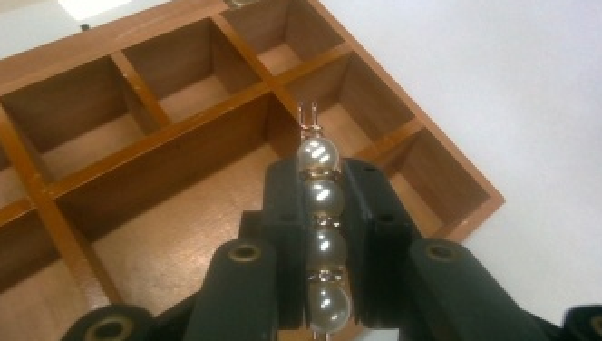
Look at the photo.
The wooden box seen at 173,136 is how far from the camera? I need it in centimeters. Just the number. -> 19.1
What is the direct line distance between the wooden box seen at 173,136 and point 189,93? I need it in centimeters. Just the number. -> 8.0
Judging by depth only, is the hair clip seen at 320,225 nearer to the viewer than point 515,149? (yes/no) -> yes
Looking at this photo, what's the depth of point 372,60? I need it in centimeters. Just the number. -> 24.2
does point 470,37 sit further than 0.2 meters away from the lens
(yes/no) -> yes
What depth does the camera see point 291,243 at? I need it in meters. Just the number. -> 0.077
